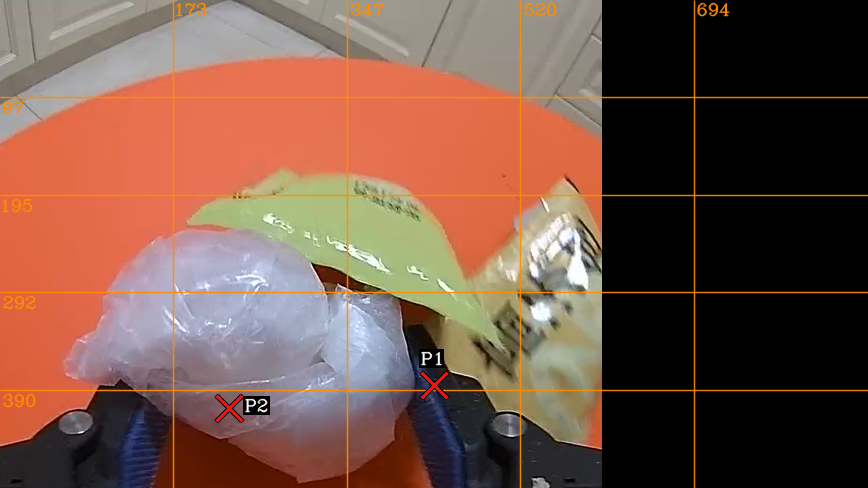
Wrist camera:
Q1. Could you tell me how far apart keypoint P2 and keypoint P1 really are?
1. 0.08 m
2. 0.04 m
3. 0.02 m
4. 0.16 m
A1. 2

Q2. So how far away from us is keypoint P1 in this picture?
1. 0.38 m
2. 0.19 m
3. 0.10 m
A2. 3

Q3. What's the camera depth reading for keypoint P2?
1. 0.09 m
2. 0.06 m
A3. 1

